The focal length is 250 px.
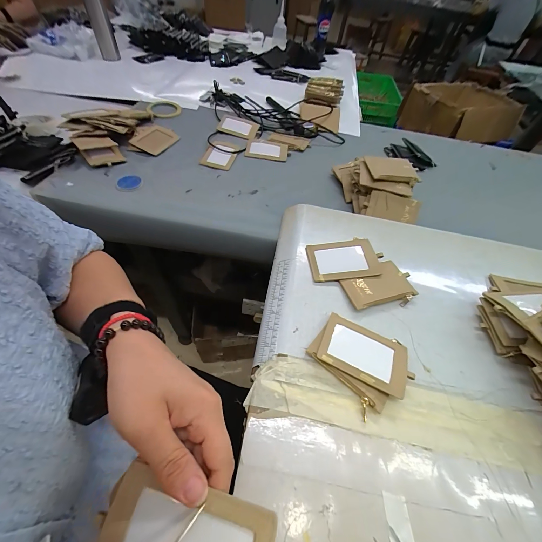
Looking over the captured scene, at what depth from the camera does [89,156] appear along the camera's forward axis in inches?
21.64

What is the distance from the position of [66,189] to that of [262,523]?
626 mm

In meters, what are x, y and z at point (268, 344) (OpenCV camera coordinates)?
(-0.003, 0.103, 0.356)

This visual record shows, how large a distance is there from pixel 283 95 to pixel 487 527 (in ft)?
4.161

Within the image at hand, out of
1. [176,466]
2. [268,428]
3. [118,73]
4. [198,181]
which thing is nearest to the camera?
[176,466]

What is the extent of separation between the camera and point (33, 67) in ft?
2.599

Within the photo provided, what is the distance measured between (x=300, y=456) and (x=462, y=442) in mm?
193

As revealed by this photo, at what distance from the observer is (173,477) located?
15.9 centimetres

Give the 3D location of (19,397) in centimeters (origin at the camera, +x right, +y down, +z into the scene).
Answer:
(-17.6, 8.8, 17.9)

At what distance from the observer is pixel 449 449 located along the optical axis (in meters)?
0.293

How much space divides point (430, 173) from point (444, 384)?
2.060ft

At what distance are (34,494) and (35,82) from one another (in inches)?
43.80

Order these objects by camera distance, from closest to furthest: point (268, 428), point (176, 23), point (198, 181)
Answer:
1. point (268, 428)
2. point (198, 181)
3. point (176, 23)

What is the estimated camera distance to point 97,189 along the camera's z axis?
0.522 m

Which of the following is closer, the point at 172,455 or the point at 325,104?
the point at 172,455

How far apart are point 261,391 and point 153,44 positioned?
116.8 cm

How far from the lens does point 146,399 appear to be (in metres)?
0.174

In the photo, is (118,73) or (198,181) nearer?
(198,181)

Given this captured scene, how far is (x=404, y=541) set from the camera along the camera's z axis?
24.5cm

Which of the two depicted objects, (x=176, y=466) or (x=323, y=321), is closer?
(x=176, y=466)

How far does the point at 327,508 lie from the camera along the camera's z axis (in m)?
0.257

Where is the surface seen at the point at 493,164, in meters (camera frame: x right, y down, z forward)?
(0.679, -0.324, 0.777)

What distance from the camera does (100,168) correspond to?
551 mm
